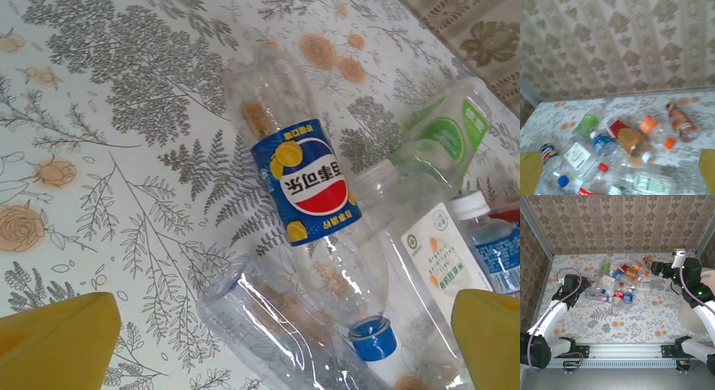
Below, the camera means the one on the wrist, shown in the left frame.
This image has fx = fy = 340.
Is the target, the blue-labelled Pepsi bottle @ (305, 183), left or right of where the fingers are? right
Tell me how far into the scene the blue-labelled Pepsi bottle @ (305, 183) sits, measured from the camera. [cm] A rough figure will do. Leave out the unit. 22
